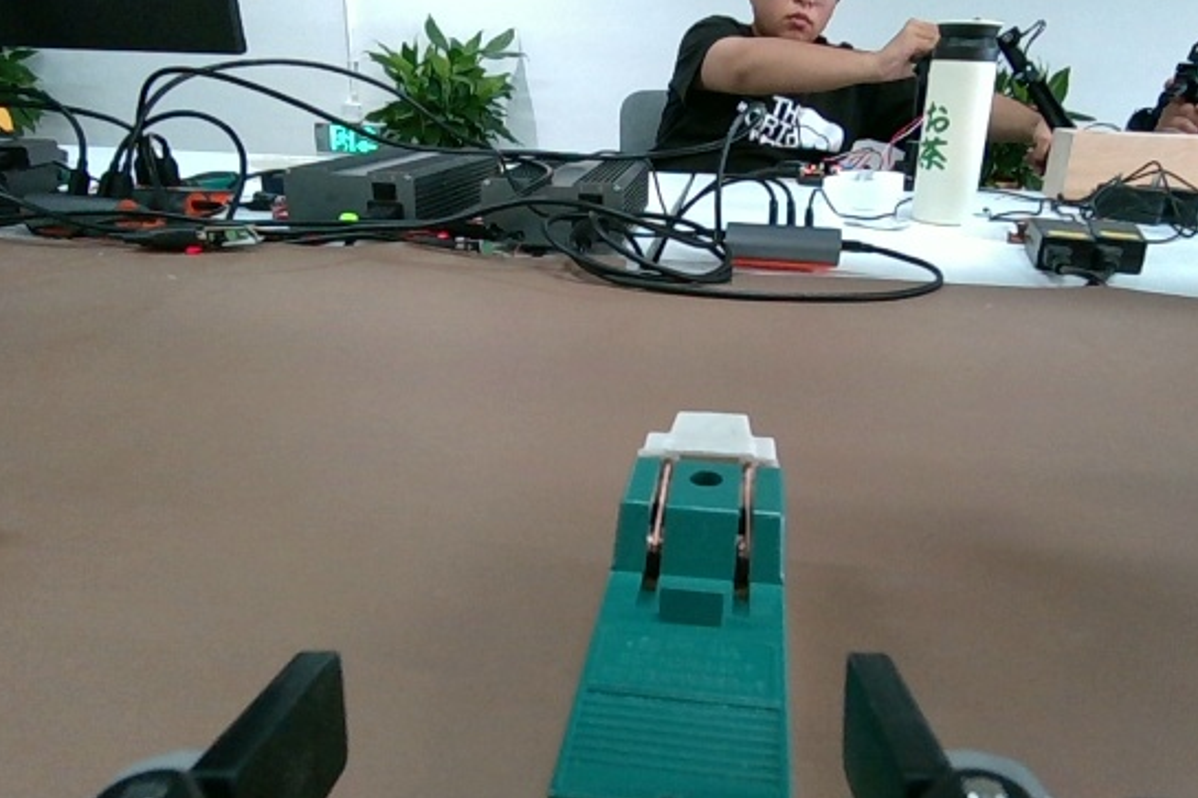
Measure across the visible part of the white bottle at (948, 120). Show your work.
True size ≈ 6.8 cm
Opposite edges: (924, 117), (987, 126)
Size in pixels = √((987 − 924)² + (126 − 117)²) = 64 px
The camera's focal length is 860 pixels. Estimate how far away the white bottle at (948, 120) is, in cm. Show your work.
Distance from the camera = focal length × true size / size in pixels = 860 × 6.8 / 64 = 91.4 cm
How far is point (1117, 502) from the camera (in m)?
0.33
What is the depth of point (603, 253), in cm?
69.2
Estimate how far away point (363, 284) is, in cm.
58.1
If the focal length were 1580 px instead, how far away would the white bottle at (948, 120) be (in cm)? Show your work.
Distance from the camera = focal length × true size / size in pixels = 1580 × 6.8 / 64 = 167.9 cm
